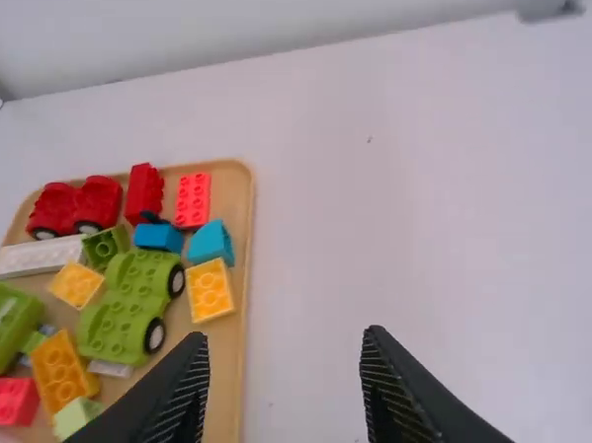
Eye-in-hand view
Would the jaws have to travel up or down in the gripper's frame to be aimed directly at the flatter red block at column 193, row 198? down
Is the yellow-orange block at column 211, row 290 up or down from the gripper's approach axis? down
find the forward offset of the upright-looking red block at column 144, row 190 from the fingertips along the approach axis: about 26.8 centimetres
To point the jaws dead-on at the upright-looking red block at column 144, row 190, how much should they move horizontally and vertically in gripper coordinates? 13.3 centimetres to the left, 7.3 centimetres down
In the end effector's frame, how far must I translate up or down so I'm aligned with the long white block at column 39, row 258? 13.3 centimetres down
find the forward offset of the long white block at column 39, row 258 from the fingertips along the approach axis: about 24.3 centimetres
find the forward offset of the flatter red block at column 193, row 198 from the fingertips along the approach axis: about 27.6 centimetres
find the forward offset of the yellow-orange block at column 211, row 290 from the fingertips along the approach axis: about 17.7 centimetres
